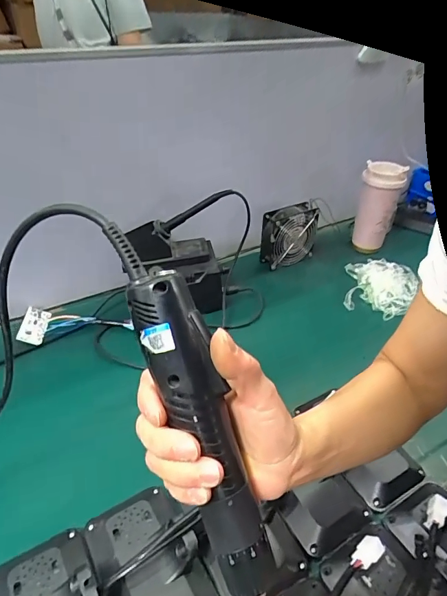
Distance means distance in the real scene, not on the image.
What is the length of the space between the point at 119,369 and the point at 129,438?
112mm

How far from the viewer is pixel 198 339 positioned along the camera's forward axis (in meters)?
0.240

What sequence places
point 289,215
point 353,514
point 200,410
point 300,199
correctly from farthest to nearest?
point 300,199 > point 289,215 > point 353,514 > point 200,410

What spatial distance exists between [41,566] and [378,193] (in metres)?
0.814

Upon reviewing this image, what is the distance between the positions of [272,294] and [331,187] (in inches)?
13.82

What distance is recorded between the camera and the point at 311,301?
0.779m

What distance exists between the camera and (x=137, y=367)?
2.041ft

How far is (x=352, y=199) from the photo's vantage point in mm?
1001

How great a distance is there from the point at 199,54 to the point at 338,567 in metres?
0.670

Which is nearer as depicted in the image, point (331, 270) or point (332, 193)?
point (331, 270)

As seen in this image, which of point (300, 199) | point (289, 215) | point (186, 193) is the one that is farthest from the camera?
point (300, 199)

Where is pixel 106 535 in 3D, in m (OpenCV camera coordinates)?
(-0.120, 0.245, 0.414)

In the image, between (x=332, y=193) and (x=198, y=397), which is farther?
(x=332, y=193)

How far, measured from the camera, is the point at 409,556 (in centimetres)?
39.3

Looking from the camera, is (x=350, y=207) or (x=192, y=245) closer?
(x=192, y=245)

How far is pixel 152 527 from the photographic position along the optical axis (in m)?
0.418

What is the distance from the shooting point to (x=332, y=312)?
0.758 meters

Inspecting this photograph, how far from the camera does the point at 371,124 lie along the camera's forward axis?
92.0 centimetres

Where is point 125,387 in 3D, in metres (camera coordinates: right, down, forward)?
(-0.145, 0.132, 0.593)

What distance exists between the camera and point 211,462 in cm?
22.6

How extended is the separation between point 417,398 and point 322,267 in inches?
20.83

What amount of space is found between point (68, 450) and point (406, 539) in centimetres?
41.1

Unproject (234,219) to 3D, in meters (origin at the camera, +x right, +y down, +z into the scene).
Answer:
(0.020, -0.147, 0.758)
